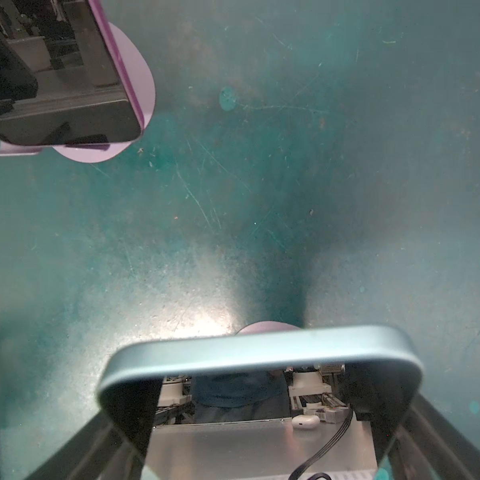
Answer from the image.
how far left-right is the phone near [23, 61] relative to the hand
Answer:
My estimate is 9.1 centimeters to the left.
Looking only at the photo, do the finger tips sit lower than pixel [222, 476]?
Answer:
No.
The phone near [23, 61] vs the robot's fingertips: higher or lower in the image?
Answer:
The phone near [23, 61] is higher in the image.
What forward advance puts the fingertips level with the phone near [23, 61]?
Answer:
5.7 centimeters from the fingertips.
